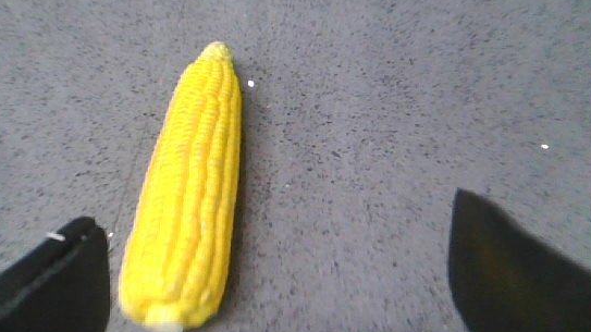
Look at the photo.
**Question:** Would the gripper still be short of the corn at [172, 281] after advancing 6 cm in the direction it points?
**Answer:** yes

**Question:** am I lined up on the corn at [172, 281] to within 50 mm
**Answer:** no

